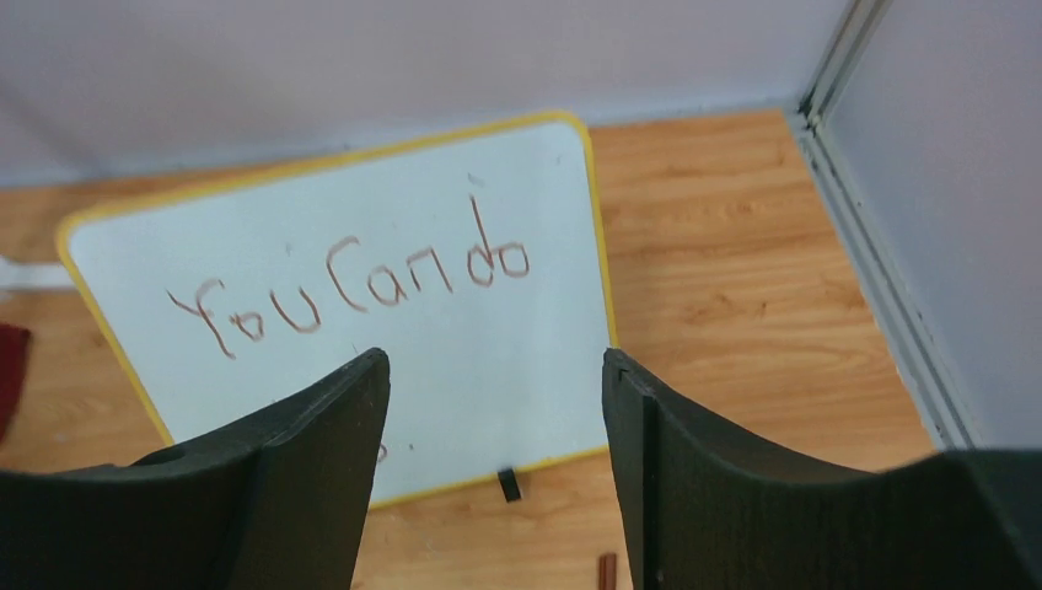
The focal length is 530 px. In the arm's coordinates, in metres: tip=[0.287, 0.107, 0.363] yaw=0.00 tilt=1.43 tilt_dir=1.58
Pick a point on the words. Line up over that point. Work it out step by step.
Words: pixel (358, 288)
Where the gripper would land: (548, 536)
Gap right in the image: about -0.119 m
Gap up in the image: about 0.134 m
Image right, in the arm's axes = (cos(yaw), sin(yaw)) = (cos(0.00), sin(0.00)) = (1.000, 0.000)
Image up, in the arm's axes = (-sin(yaw), cos(yaw)) = (0.000, 1.000)
Move = gap right * image right + gap up * image up = -0.119 * (1.000, 0.000) + 0.134 * (0.000, 1.000) = (-0.119, 0.134) m
Goal = tip + move = (0.287, 0.107) + (-0.119, 0.134) = (0.168, 0.241) m
Length of the move = sqrt((-0.119)^2 + 0.134^2) = 0.179 m
Already lined up (within 0.02 m)? 0.179 >= 0.02, so no
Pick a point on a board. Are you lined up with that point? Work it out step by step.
Board: pixel (309, 208)
Where the gripper would land: (548, 536)
Gap right in the image: about -0.140 m
Gap up in the image: about 0.165 m
Image right, in the arm's axes = (cos(yaw), sin(yaw)) = (cos(0.00), sin(0.00)) = (1.000, 0.000)
Image up, in the arm's axes = (-sin(yaw), cos(yaw)) = (0.000, 1.000)
Move = gap right * image right + gap up * image up = -0.140 * (1.000, 0.000) + 0.165 * (0.000, 1.000) = (-0.140, 0.165) m
Goal = tip + move = (0.287, 0.107) + (-0.140, 0.165) = (0.147, 0.272) m
Length of the move = sqrt((-0.140)^2 + 0.165^2) = 0.216 m
Lined up (within 0.02 m)? 0.216 >= 0.02, so no
